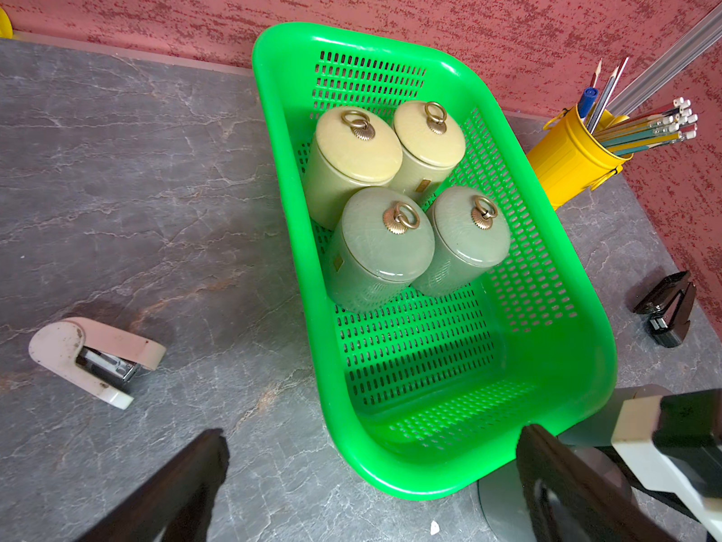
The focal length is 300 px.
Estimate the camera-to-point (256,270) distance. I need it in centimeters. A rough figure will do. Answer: 29
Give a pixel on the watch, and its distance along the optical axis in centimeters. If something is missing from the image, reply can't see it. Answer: can't see it
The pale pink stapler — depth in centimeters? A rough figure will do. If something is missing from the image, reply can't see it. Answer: 21
